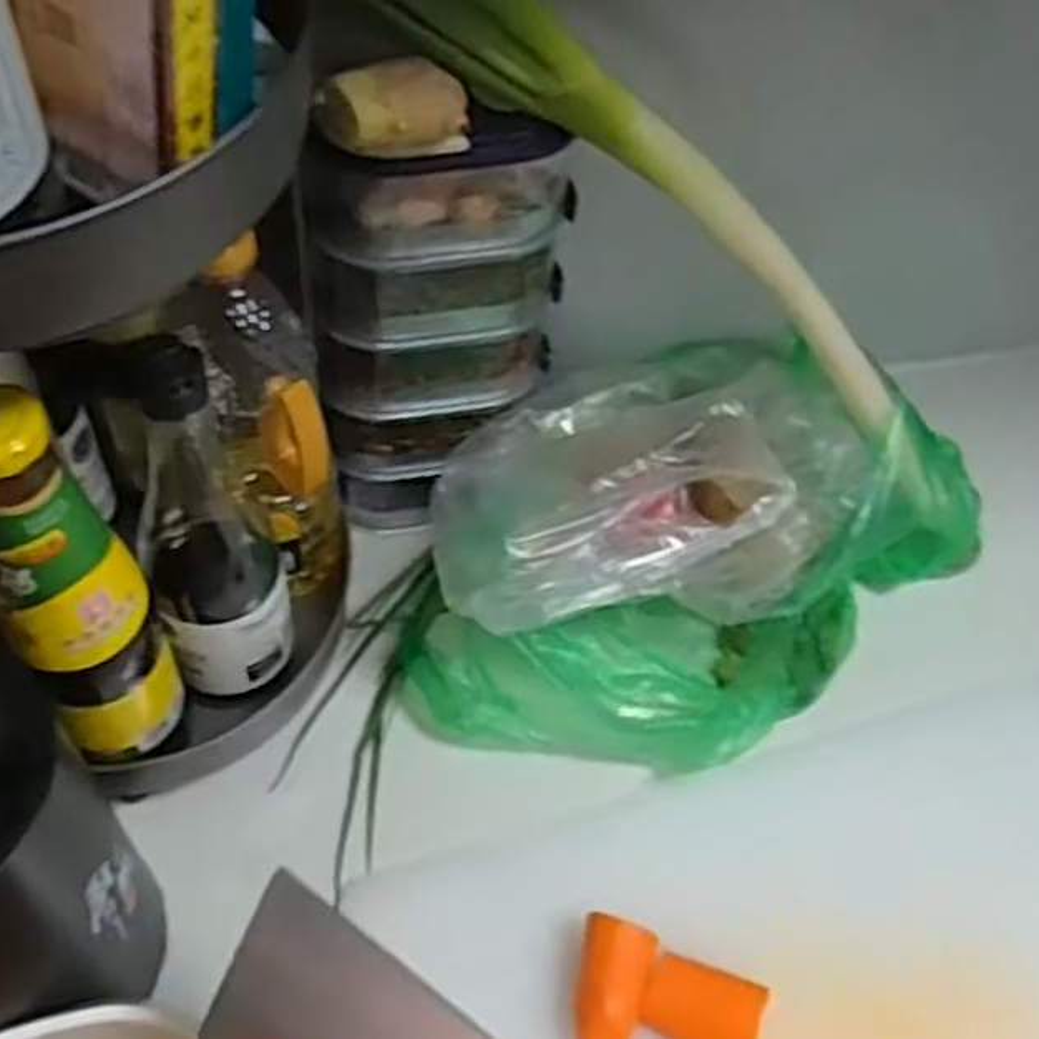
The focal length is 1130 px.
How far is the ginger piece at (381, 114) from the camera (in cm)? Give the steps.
Edges: (312, 114), (468, 104)
Real span ≈ 7.0 cm
Span in pixels = √((468 - 312)² + (114 - 104)²) = 156 px
Distance from the camera = focal length · real span / span in pixels = 1130 · 7.0 / 156 = 50.7 cm
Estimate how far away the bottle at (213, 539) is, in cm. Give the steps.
Edges: (140, 341), (263, 687)
Real span ≈ 17.5 cm
Span in pixels = √((263 - 140)² + (687 - 341)²) = 367 px
Distance from the camera = focal length · real span / span in pixels = 1130 · 17.5 / 367 = 53.9 cm
